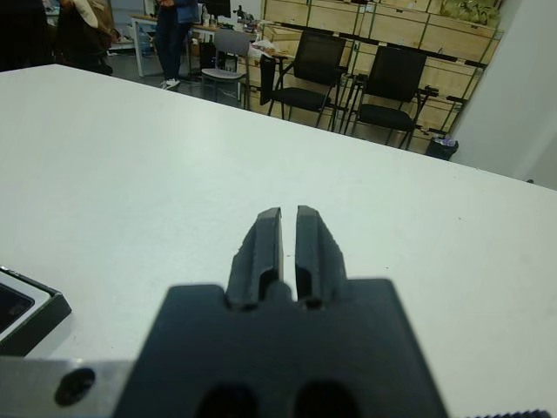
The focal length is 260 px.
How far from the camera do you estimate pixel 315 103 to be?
7.395 feet

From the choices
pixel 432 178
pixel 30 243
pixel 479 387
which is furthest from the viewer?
pixel 432 178

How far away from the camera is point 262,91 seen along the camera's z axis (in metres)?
2.400

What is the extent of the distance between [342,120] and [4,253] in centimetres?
268.2

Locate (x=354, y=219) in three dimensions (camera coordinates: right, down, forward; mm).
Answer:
(86, -6, 329)

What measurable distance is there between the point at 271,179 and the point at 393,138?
99.38 inches

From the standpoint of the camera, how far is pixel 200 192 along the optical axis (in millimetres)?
320

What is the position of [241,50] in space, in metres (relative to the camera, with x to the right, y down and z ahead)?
(-0.462, -1.740, 2.597)

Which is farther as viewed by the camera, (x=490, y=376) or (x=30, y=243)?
(x=30, y=243)

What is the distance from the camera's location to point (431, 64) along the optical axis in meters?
2.283

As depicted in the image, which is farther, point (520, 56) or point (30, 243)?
point (520, 56)

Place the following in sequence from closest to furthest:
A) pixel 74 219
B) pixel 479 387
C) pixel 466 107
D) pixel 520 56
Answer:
pixel 479 387 → pixel 74 219 → pixel 520 56 → pixel 466 107

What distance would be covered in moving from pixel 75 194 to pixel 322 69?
2596mm

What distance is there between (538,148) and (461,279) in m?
2.412

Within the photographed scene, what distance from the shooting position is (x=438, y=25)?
2143mm

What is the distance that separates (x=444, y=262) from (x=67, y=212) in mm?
403

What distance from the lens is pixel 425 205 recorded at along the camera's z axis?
38.3 centimetres

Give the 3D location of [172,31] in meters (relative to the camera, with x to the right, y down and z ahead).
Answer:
(-1.313, -2.198, 2.929)

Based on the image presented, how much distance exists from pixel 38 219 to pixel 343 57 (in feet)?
9.424

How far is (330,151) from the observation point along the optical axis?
1.622 feet

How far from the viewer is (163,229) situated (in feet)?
0.858

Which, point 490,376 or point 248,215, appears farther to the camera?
point 248,215

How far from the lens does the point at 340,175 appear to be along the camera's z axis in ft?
1.377
